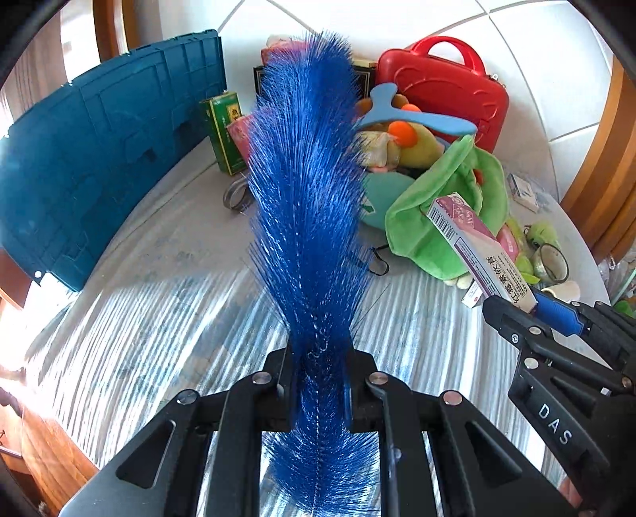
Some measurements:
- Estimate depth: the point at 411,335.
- Around 0.265m.
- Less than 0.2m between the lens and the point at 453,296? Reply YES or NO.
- NO
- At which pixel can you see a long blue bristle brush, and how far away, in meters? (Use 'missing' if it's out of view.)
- 306,191, 0.097m
